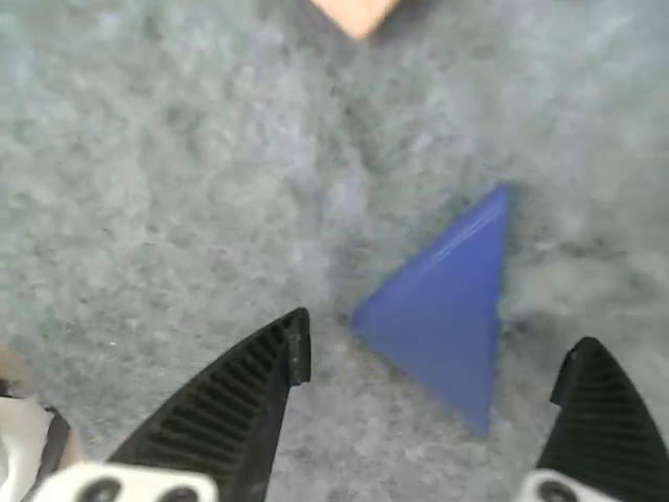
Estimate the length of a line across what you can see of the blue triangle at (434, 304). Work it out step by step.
Real span ~ 3.2 cm
Endpoints: (369, 298), (496, 310)
Span in the image = sqrt((496 - 369)**2 + (310 - 298)**2) = 128 px
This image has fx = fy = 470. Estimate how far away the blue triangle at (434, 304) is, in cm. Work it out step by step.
Distance from the camera = focal length * real span / span in the image = 470 * 3.2 / 128 = 11.8 cm
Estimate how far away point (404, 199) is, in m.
0.115
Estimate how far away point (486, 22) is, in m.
0.097
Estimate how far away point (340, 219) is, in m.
0.119
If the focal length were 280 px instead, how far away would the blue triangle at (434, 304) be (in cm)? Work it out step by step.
Distance from the camera = focal length * real span / span in the image = 280 * 3.2 / 128 = 7.0 cm
